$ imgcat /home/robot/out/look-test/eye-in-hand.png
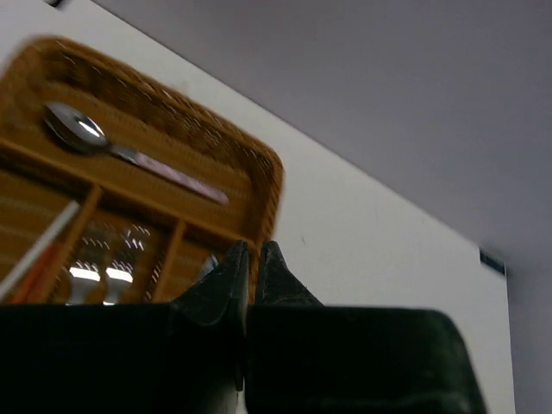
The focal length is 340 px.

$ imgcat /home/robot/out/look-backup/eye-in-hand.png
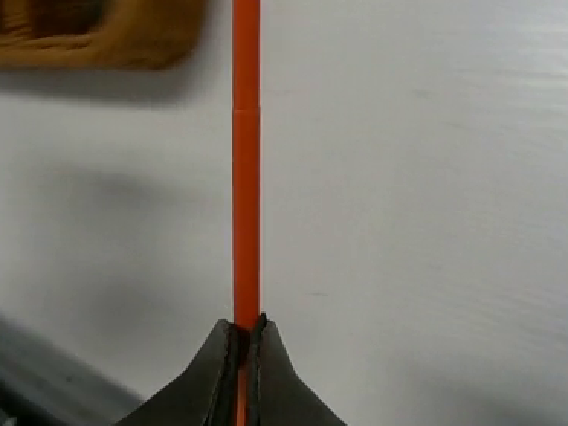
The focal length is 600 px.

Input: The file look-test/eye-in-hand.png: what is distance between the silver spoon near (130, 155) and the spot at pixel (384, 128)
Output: 13.9 inches
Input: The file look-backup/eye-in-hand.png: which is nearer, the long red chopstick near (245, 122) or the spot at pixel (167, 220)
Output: The long red chopstick near (245, 122)
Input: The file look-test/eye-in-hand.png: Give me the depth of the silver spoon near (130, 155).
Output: 14.6 inches
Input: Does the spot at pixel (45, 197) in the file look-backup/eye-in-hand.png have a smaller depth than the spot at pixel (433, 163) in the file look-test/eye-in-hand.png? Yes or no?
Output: Yes
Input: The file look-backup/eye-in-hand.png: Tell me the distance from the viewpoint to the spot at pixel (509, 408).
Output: 9.7 inches
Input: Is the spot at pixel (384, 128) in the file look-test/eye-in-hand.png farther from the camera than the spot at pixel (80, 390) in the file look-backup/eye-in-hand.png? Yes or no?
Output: Yes
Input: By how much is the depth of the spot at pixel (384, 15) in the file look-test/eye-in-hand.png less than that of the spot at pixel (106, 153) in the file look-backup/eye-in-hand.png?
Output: 2.3 inches
